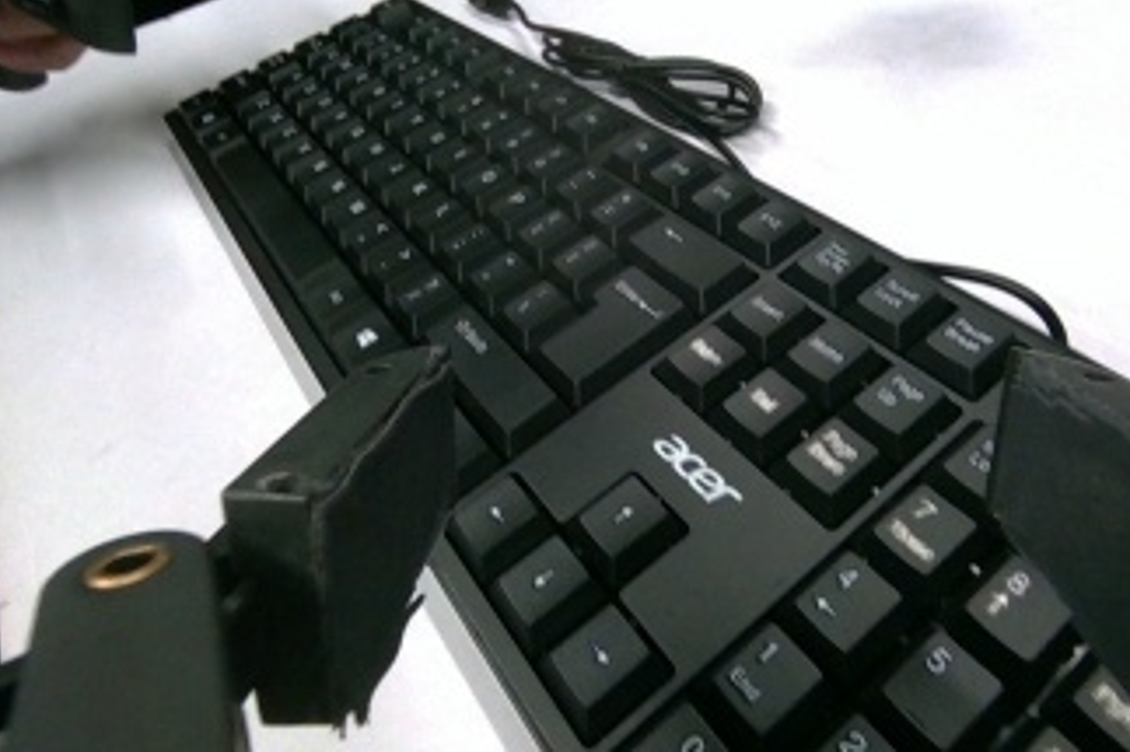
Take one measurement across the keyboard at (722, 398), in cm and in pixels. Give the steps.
Actual span ≈ 12.6 cm
Endpoints: (436, 570), (928, 275)
Span in pixels = √((928 − 436)² + (570 − 275)²) = 574 px
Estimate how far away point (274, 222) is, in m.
0.254
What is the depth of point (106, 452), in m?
0.217
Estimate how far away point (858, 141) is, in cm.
25.0
